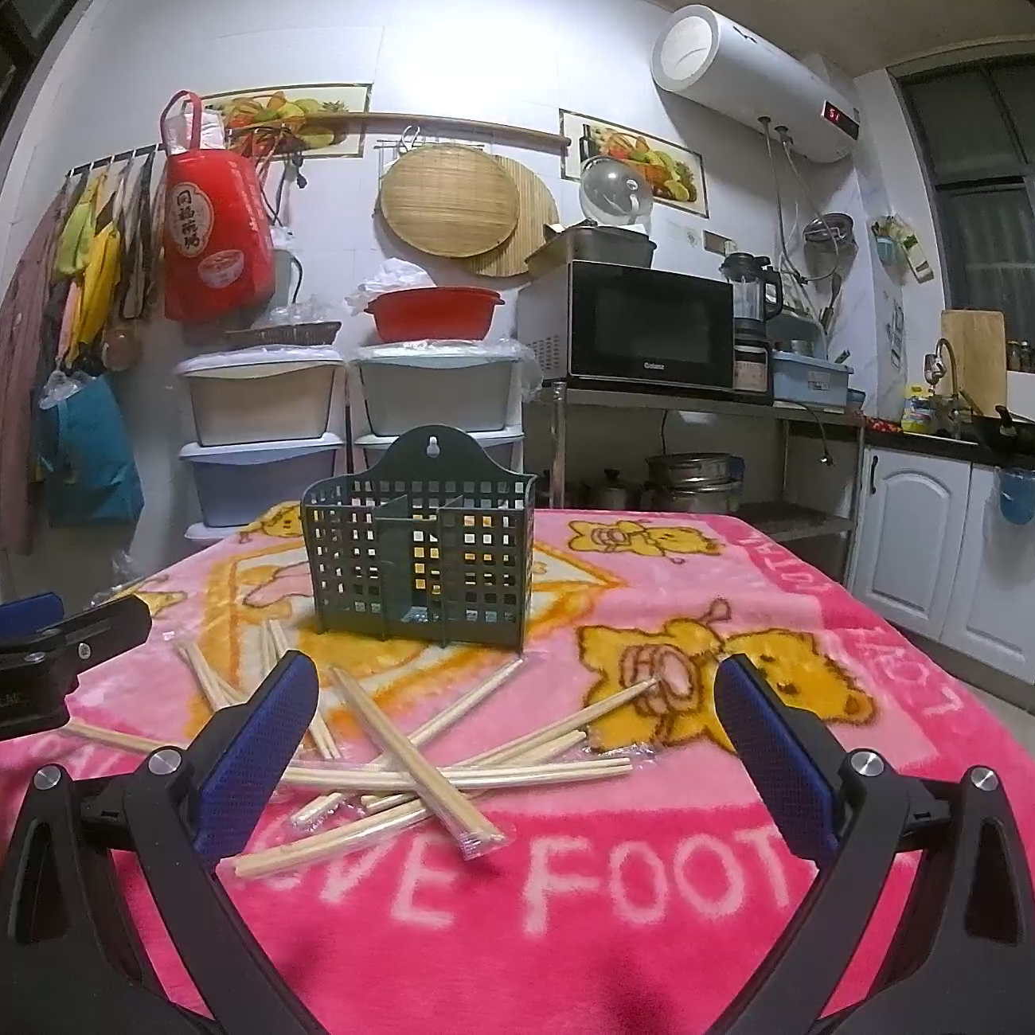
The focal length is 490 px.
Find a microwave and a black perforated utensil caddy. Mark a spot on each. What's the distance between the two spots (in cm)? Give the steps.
Microwave: pixel (634, 329), depth ≈ 96.6 cm
Black perforated utensil caddy: pixel (417, 544), depth ≈ 35.2 cm
Gap in the image plane ≈ 53.8 cm
Depth gap = 96.6 - 35.2 = 61.4 cm
Straight-line distance = √(gap in the image plane² + depth gap²) = √(53.8² + 61.4²) = 81.6 cm
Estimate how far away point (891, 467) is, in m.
1.26
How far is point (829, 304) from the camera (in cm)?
155.5
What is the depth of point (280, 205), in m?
0.97
